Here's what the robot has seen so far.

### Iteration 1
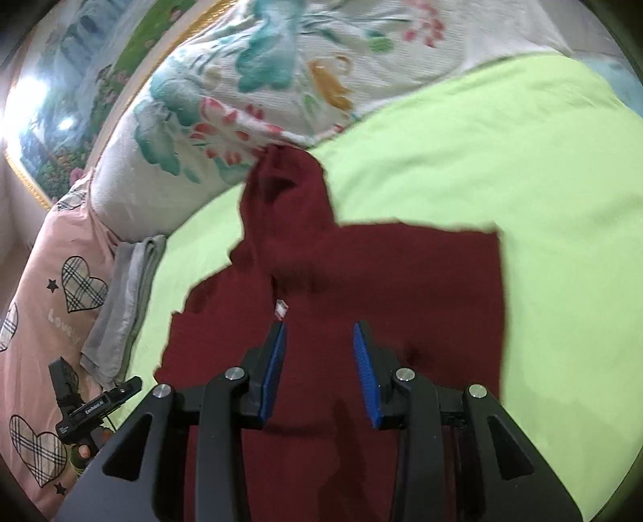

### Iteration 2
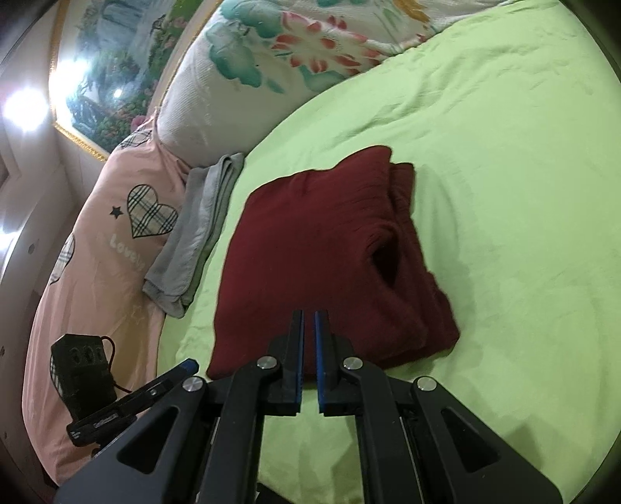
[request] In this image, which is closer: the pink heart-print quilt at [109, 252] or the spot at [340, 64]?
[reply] The spot at [340, 64].
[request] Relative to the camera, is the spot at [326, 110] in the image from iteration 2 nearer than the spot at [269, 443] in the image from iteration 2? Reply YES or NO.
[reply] NO.
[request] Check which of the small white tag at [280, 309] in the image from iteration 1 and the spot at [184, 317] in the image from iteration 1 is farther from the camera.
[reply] The spot at [184, 317] in the image from iteration 1.
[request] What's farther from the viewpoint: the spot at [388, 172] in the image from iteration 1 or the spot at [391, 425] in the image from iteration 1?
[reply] The spot at [388, 172] in the image from iteration 1.
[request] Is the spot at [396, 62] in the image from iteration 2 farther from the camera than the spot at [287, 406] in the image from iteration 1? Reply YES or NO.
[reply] YES.
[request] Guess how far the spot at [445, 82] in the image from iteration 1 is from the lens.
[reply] 33.9 cm.
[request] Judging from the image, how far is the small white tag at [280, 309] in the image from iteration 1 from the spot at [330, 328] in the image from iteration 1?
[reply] 9.1 cm.
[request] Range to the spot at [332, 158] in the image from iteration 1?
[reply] 42.5 cm.
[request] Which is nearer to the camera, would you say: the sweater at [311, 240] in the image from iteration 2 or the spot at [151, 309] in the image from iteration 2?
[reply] The sweater at [311, 240] in the image from iteration 2.
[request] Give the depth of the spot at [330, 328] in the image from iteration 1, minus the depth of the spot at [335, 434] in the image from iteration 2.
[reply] 8.4 cm.
